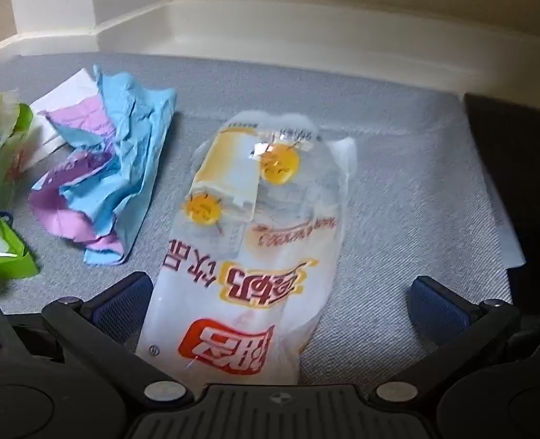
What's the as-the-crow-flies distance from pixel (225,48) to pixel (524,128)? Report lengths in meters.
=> Close to 0.353 m.
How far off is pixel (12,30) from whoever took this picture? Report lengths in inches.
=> Estimated at 14.9 in.
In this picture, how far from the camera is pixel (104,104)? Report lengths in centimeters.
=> Approximately 21.2 cm.
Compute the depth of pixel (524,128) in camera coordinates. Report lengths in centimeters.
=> Approximately 26.1 cm.
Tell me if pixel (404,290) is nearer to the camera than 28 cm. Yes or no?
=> yes
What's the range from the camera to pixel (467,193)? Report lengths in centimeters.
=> Close to 18.1 cm.
